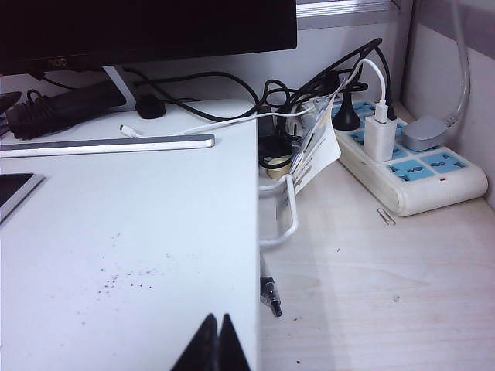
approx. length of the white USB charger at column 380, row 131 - 63 mm
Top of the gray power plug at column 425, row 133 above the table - 54 mm
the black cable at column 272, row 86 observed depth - 553 mm
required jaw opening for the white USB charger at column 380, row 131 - 30 mm
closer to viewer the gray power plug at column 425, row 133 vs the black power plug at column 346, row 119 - the gray power plug
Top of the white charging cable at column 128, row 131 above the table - 68 mm
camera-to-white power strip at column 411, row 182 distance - 337 mm
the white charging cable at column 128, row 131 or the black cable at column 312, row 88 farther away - the black cable
